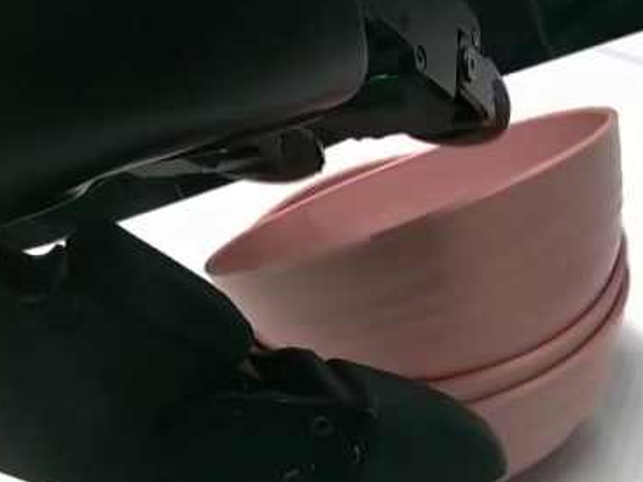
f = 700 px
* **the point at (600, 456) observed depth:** 0.206 m
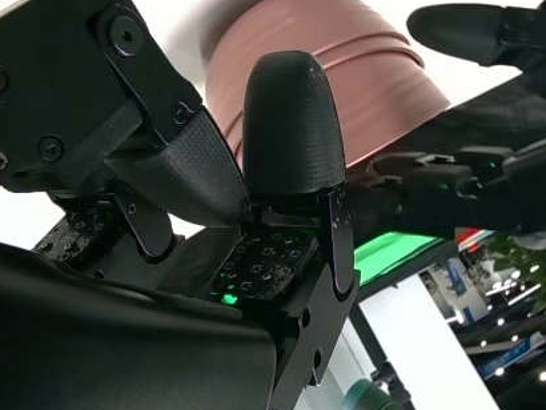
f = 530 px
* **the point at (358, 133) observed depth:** 0.244 m
